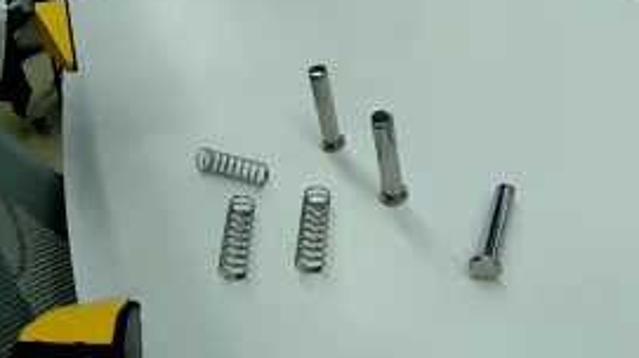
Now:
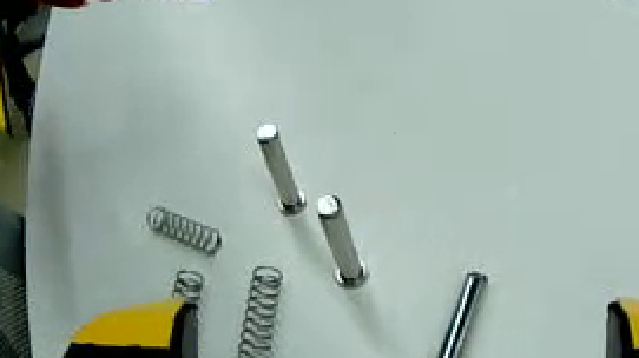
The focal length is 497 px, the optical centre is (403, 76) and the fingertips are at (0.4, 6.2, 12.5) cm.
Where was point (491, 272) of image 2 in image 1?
[517, 183]
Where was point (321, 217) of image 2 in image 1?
[377, 127]
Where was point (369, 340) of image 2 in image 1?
[413, 246]
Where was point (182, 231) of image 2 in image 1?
[231, 168]
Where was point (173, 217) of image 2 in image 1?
[220, 156]
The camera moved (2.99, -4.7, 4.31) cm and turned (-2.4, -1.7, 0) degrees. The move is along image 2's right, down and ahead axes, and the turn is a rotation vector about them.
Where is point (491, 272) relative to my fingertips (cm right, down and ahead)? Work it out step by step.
Match in image 1: (517, 183)
Lens distortion: too large to triangulate
Depth by eye ≈ 23.7 cm
Right of the camera ≈ 4.5 cm
Down from the camera ≈ 10.0 cm
Offset = (right, down, depth) - fingertips = (4.5, 10.0, 23.7) - (0.4, 6.2, 12.5) = (4.1, 3.8, 11.2) cm
If I closed now, would that point be between the fingertips? no
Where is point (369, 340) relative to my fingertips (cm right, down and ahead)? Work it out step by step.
Match in image 1: (413, 246)
Lens distortion: too large to triangulate
Depth by eye ≈ 21.2 cm
Right of the camera ≈ -1.6 cm
Down from the camera ≈ 12.5 cm
Offset = (right, down, depth) - fingertips = (-1.6, 12.5, 21.2) - (0.4, 6.2, 12.5) = (-2.0, 6.3, 8.7) cm
If I closed now, would that point be between the fingertips? no
